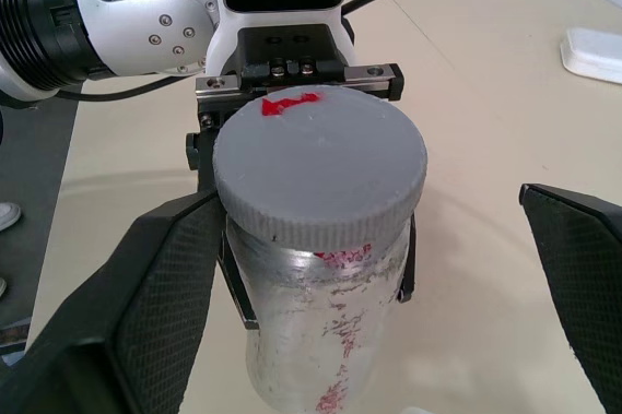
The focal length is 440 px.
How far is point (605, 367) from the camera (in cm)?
7.3
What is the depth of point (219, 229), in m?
0.093
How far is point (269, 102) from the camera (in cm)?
11.0
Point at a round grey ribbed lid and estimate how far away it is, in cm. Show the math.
Pixel: (321, 164)
Opposite edges: (214, 168), (425, 168)
Size in the image = 425 − 214 = 211 px
True size ≈ 4.5 cm
Depth = focal length × true size / size in the image = 440 × 4.5 / 211 = 9.4 cm
